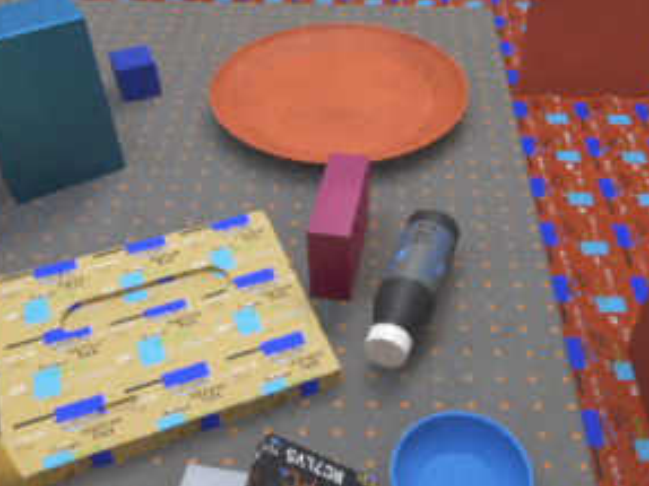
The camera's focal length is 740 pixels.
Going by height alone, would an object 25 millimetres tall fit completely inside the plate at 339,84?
no
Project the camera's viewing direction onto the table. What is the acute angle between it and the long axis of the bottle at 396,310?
23°
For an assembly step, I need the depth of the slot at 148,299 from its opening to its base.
6 millimetres
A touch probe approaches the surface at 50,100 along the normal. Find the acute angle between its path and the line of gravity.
90°
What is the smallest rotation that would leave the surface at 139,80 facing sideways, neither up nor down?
1°
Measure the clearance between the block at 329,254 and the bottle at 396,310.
23 millimetres
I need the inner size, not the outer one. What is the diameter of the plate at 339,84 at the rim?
254 millimetres
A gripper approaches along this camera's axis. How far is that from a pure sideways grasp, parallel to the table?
44°
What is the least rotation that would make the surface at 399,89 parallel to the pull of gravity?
90°
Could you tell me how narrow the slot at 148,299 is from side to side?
36 millimetres
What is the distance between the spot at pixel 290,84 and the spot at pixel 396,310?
359 millimetres
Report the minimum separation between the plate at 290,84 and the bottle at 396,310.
89 millimetres
